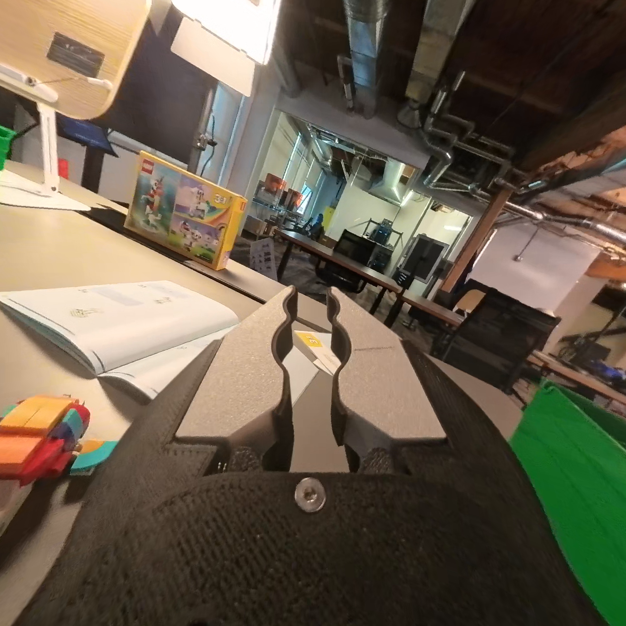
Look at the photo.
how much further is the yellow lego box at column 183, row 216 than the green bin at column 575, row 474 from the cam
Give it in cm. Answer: 26.2 cm
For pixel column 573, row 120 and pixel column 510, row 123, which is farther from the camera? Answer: pixel column 510, row 123
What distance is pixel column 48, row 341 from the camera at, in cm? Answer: 19.3 cm
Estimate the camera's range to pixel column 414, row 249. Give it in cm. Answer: 201.4 cm
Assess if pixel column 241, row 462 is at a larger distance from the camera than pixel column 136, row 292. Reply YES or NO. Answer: NO
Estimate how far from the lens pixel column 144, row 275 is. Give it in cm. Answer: 35.6 cm
